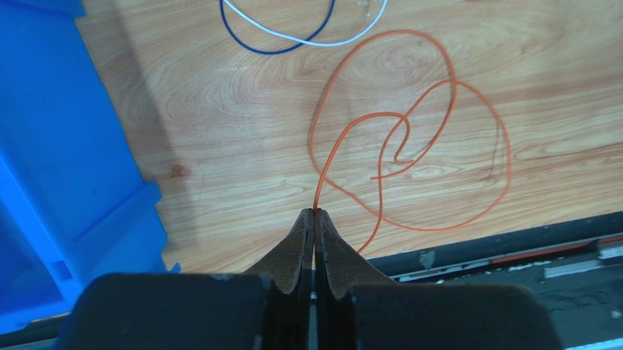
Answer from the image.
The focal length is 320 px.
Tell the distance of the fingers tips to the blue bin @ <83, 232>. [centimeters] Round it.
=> The fingertips are 13 cm from the blue bin @ <83, 232>.
